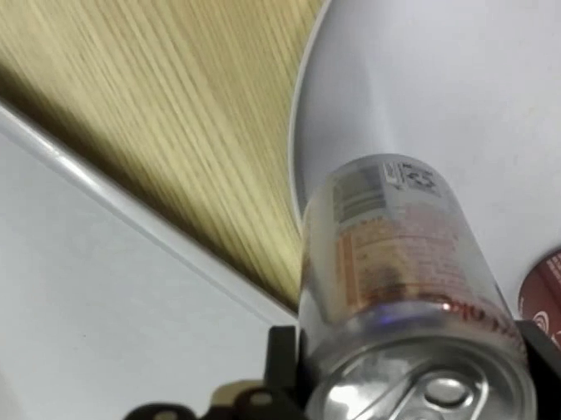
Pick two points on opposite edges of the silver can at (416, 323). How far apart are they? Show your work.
Physical span ≈ 4.9 cm
Endpoints: (300, 336), (509, 313)
Apparent span = √((509 - 300)² + (336 - 313)²) = 210 px
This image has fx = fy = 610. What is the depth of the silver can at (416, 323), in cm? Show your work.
Distance from the camera = focal length × physical span / apparent span = 610 × 4.9 / 210 = 14.2 cm
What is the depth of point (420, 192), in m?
0.18
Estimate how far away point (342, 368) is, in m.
0.13
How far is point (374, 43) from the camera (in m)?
0.26
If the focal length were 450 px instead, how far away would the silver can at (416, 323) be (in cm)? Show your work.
Distance from the camera = focal length × physical span / apparent span = 450 × 4.9 / 210 = 10.5 cm
